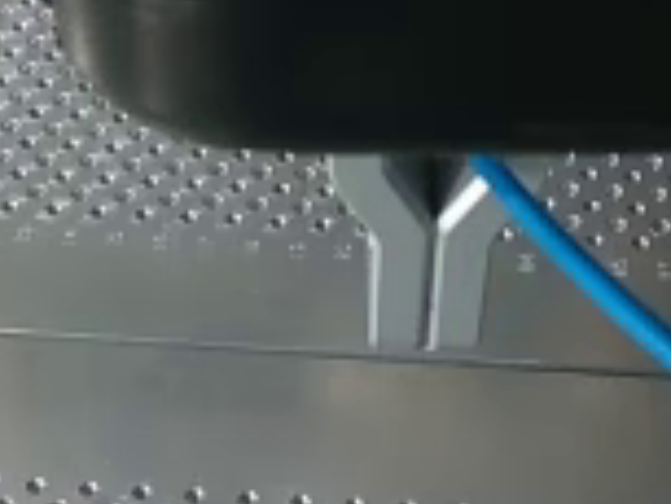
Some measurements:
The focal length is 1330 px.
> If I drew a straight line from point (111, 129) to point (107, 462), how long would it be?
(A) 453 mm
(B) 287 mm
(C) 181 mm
C
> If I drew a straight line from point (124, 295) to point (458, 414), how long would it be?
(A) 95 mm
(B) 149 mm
B
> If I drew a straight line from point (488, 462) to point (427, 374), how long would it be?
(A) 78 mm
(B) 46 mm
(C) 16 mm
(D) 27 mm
B
